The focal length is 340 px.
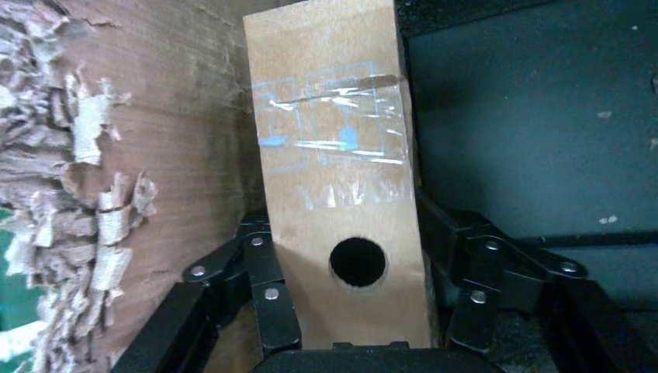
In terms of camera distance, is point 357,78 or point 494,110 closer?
point 357,78

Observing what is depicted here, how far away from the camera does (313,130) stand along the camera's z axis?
125mm

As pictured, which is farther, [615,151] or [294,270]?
[615,151]

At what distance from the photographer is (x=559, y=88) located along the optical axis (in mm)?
205

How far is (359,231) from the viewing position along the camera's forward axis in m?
0.123

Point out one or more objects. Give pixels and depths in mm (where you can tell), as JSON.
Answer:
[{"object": "cardboard box", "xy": [338, 194], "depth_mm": 124}, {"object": "torn inner wall", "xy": [101, 178]}]

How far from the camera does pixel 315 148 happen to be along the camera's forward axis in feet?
0.411

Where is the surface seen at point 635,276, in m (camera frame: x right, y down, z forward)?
(0.183, 0.051, 0.201)

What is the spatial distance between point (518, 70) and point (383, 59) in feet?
0.457

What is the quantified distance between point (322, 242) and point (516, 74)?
175 millimetres

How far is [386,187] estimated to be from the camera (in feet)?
0.398

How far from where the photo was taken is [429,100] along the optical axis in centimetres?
23.1

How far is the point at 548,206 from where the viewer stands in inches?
8.37

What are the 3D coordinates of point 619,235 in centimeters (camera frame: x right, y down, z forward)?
(17.4, 2.7, 20.1)

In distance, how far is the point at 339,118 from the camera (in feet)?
0.403

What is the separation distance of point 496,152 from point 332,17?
15.1 centimetres

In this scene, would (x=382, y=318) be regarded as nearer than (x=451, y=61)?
Yes

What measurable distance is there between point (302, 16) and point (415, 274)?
0.337 ft
